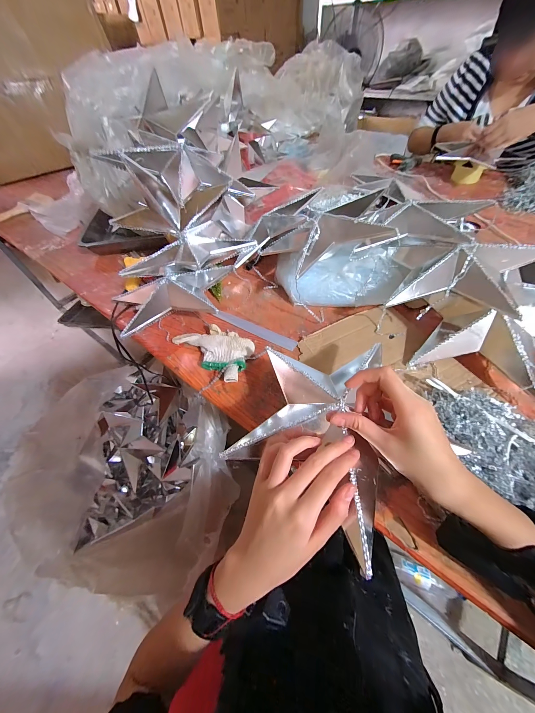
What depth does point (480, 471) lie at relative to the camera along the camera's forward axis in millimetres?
286

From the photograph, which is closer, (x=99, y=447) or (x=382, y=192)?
(x=382, y=192)

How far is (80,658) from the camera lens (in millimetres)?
762

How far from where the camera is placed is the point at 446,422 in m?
0.336

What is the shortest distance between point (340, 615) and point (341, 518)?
275 millimetres

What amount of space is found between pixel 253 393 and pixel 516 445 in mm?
344

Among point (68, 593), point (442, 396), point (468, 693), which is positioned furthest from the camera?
point (68, 593)

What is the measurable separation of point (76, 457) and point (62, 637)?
64.3 centimetres

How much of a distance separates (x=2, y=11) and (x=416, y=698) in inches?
79.15

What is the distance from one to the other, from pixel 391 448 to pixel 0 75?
179.5 cm

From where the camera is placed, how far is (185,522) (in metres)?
0.670

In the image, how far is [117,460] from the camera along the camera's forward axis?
0.775m

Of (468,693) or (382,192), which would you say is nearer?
(382,192)

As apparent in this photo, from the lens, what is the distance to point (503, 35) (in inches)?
32.21

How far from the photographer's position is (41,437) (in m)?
0.630

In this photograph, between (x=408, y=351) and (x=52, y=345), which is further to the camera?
(x=52, y=345)

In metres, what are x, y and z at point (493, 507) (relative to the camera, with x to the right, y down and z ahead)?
(0.181, 0.121, 0.202)

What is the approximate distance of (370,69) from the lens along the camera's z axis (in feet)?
5.901

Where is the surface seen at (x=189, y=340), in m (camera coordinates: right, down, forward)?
(-0.144, -0.030, 0.463)

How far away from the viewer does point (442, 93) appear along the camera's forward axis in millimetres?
1048

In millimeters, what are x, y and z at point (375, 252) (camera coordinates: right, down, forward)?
(201, -193, 470)

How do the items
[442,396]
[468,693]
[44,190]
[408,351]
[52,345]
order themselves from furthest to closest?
[52,345] > [44,190] > [468,693] > [408,351] > [442,396]

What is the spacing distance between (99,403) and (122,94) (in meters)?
0.748
